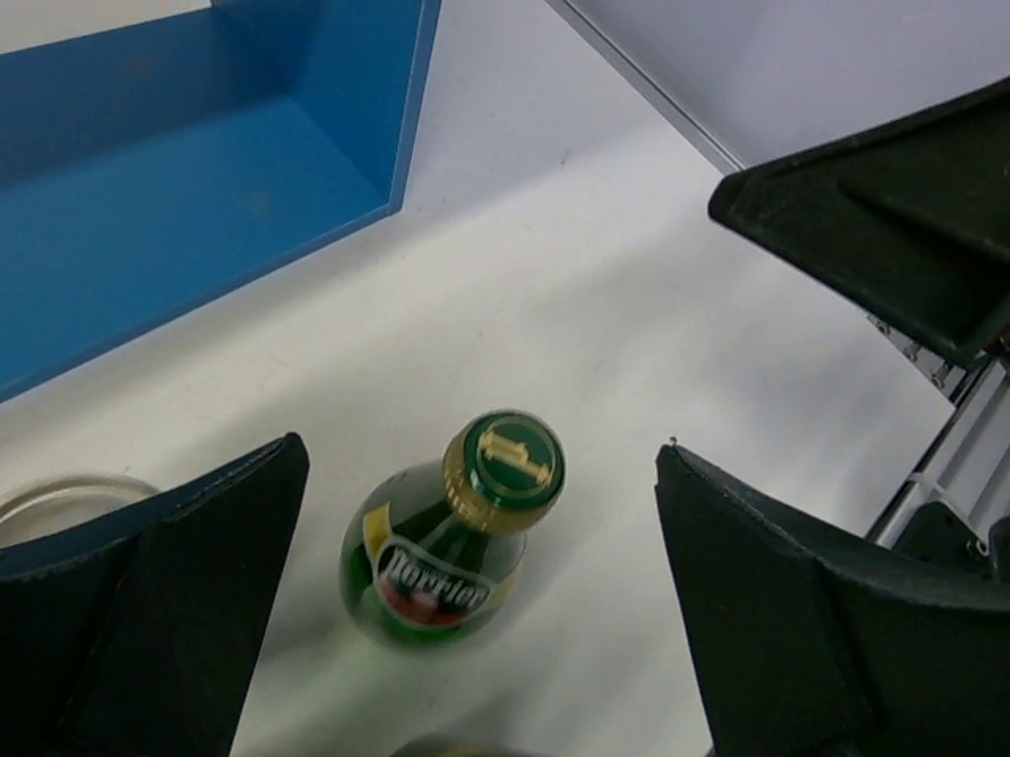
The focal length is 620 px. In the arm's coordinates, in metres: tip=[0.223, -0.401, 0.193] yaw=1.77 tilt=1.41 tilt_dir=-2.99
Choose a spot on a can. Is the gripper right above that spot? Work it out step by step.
Can: pixel (51, 505)
Spot straight below the gripper: (478, 455)
Offset right in the image ≈ -0.152 m
Offset up in the image ≈ 0.028 m (measured in the arm's xy plane; from this camera angle, the point appears below the landing spot)
Image right, in the arm's axes = (cos(yaw), sin(yaw)) = (cos(1.77), sin(1.77)) = (-0.198, 0.980)
Image up, in the arm's axes = (-sin(yaw), cos(yaw)) = (-0.980, -0.198)
Move = offset right × image right + offset up × image up = -0.152 × (-0.198, 0.980) + 0.028 × (-0.980, -0.198) = (0.003, -0.155) m
New position = tip + move = (0.223, -0.401) + (0.003, -0.155) = (0.226, -0.556) m
Distance to move = √(0.003² + (-0.155)²) = 0.155 m
Lined up (within 0.02 m)? 0.155 ≥ 0.02, so no
